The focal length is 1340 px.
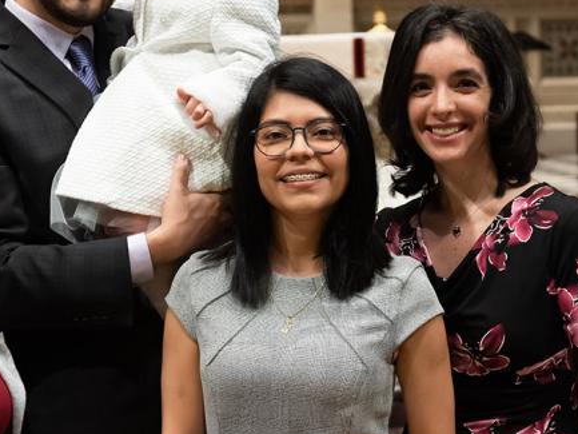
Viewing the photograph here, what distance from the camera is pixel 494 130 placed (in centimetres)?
200

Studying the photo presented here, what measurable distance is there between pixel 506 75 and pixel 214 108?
1.42ft

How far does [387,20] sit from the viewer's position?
41.7 ft

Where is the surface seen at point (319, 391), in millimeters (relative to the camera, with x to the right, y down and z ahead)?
(41, 236, 1809)

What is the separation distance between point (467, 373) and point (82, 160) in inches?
25.7

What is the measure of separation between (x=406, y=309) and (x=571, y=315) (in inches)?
10.8

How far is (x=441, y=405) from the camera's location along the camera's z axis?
1.88 meters

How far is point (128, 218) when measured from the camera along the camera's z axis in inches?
79.8

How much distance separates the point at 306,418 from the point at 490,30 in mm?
630

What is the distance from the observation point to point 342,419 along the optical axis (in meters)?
1.84

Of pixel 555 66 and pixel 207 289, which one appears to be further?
pixel 555 66

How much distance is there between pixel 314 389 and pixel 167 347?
9.2 inches

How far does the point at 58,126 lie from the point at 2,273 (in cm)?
27

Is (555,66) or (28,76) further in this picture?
(555,66)

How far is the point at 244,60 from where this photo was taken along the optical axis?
2.11 meters

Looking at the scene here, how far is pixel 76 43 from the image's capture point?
2.21 metres

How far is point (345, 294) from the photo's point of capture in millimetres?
1828

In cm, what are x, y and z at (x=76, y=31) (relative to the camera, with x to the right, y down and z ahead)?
(-34, -30, 217)

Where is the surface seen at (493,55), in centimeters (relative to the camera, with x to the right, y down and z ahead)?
(30, -24, 196)

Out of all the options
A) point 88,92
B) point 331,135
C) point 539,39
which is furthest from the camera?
point 539,39

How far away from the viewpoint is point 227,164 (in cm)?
195

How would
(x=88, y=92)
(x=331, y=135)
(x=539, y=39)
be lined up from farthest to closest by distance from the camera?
(x=539, y=39) → (x=88, y=92) → (x=331, y=135)

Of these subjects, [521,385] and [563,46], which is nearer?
[521,385]
